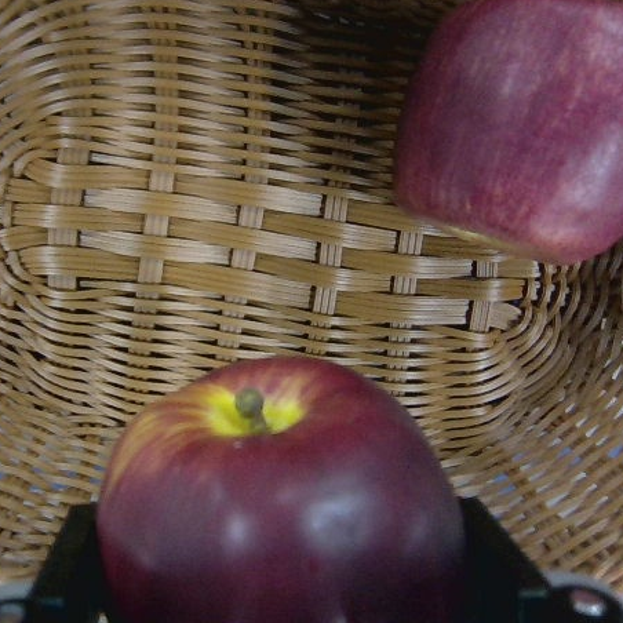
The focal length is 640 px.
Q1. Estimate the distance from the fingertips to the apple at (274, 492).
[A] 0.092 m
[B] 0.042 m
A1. [B] 0.042 m

